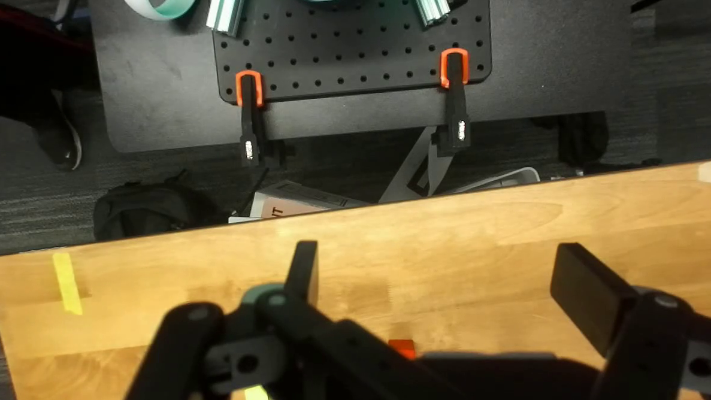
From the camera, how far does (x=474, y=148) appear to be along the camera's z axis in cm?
131.1

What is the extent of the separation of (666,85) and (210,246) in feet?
4.454

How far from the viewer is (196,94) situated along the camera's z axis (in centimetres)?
53.4

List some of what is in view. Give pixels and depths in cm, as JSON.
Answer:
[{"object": "black perforated plate", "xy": [351, 58], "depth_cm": 50.9}]

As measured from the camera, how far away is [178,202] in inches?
46.81

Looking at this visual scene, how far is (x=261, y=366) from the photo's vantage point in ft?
0.373

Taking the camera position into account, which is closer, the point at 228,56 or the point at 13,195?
the point at 228,56

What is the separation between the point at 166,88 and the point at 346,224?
0.275m

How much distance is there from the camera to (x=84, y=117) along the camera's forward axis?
4.526 ft

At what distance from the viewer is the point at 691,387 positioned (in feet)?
0.379

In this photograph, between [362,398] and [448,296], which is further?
[448,296]

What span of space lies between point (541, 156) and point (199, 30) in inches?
42.20

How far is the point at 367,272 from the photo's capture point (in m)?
0.563

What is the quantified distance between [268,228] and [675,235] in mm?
497

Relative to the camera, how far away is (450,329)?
0.566 meters

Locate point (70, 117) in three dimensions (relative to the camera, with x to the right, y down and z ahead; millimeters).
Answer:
(-894, -261, 1382)

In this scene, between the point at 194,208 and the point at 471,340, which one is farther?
the point at 194,208

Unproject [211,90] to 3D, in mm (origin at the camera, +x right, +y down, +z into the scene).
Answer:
(-174, -133, 532)
